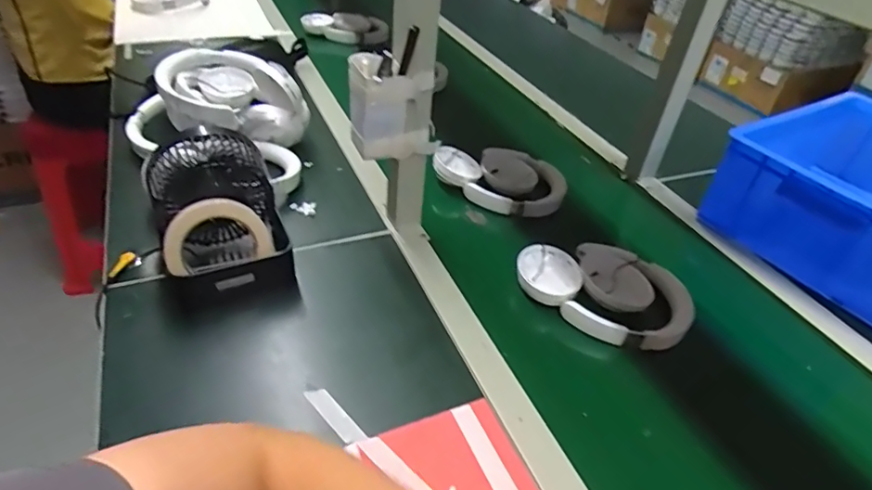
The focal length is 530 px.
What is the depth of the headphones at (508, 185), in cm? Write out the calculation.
Edge pixels: (433, 168), (567, 190)
Physical size ≈ 21.7 cm
Size in pixels = √((567 - 433)² + (190 - 168)²) = 136 px
Distance = focal length × physical size / size in pixels = 530 × 21.7 / 136 = 84.6 cm
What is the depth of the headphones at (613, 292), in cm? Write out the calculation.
Edge pixels: (519, 252), (689, 329)
Physical size ≈ 23.3 cm
Size in pixels = √((689 - 519)² + (329 - 252)²) = 187 px
Distance = focal length × physical size / size in pixels = 530 × 23.3 / 187 = 66.0 cm
